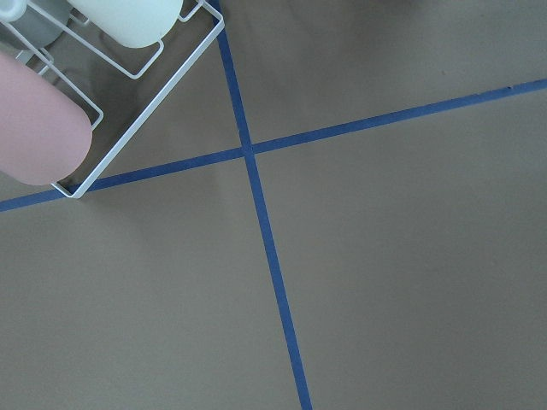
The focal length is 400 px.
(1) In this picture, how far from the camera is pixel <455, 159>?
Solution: Its depth is about 387 millimetres.
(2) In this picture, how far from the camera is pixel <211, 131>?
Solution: Its depth is about 387 millimetres.
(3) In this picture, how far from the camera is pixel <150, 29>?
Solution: Its depth is about 292 millimetres.
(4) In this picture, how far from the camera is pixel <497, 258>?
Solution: Its depth is about 382 millimetres.
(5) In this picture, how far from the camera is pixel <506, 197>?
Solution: Its depth is about 385 millimetres.
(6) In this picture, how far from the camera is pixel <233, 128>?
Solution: Its depth is about 387 millimetres.
